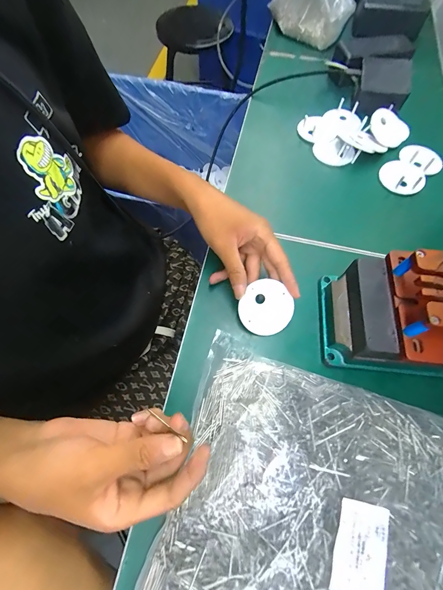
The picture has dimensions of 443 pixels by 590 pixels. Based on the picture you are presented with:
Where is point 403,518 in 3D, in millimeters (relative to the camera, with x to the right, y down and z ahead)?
(151, 186, 232)

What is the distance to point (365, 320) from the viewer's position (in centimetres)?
27.2

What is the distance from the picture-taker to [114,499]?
193 millimetres

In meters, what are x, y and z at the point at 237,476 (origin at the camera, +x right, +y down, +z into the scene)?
(0.014, 0.165, 0.253)

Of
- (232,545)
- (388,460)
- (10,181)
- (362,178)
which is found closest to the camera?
(10,181)

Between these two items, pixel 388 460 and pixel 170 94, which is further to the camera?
pixel 170 94

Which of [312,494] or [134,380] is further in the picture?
[134,380]

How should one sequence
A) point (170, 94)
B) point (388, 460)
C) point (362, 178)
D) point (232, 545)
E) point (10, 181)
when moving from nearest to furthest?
point (10, 181), point (232, 545), point (388, 460), point (362, 178), point (170, 94)

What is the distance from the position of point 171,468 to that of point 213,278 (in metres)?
0.194

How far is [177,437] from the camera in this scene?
203mm

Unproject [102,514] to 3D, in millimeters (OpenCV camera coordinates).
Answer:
(-80, 147, 187)

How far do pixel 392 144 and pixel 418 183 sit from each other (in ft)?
0.336

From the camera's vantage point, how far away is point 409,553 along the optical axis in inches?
8.77

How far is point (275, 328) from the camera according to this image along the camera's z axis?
0.324m

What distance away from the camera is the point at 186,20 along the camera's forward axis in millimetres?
1142

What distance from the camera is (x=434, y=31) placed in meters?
0.568

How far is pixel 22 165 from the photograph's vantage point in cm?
19.0

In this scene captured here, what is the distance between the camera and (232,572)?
0.719ft

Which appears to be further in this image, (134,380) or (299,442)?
(134,380)

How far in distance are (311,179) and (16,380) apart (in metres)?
0.504

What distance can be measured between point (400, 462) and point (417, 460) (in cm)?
1.5

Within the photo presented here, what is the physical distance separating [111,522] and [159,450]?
0.173ft

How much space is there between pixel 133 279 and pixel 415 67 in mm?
585
